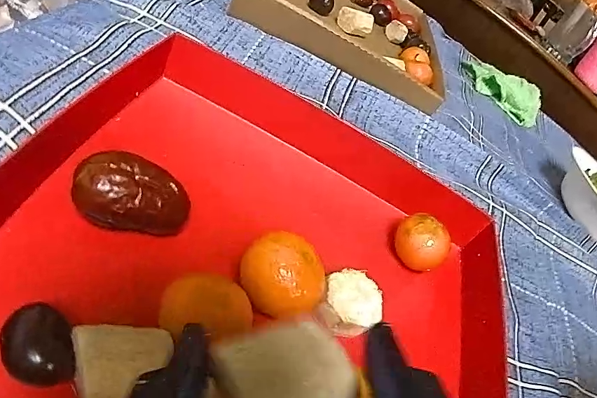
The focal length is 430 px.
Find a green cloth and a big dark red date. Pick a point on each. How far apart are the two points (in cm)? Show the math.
Green cloth: pixel (520, 99), depth ≈ 55.8 cm
Big dark red date: pixel (120, 190), depth ≈ 16.1 cm
Gap across the image ≈ 44.8 cm
Depth gap = 55.8 - 16.1 = 39.7 cm
Total distance = sqrt(gap across the image^2 + depth gap^2) = sqrt(44.8^2 + 39.7^2) = 59.9 cm
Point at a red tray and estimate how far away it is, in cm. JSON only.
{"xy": [240, 140], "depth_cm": 24.8}
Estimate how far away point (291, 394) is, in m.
0.11
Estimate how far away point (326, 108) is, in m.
0.32
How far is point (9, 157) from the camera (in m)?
0.14
